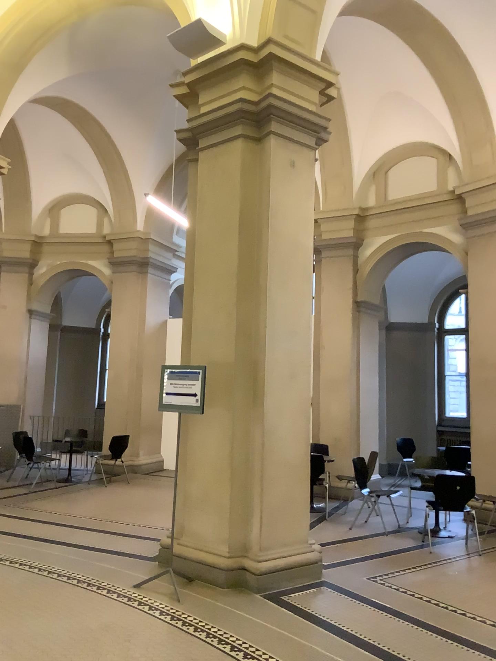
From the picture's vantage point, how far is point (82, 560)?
192 inches

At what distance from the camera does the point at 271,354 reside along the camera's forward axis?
4.89 meters

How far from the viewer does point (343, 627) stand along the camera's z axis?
3770 mm

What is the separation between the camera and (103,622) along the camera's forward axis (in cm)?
373

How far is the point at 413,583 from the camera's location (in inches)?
182

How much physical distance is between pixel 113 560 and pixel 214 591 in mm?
1094

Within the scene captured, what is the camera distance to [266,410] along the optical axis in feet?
15.8

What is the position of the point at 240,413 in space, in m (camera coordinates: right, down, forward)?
(-0.08, 0.74, 4.82)

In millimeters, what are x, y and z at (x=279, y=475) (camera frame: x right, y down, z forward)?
(264, 1290, 4852)

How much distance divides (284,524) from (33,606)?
6.77ft

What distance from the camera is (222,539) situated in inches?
185

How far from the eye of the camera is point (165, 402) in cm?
468

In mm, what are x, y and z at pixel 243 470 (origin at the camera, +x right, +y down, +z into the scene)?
(-54, 1217, 4742)

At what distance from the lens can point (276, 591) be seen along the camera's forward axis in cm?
433
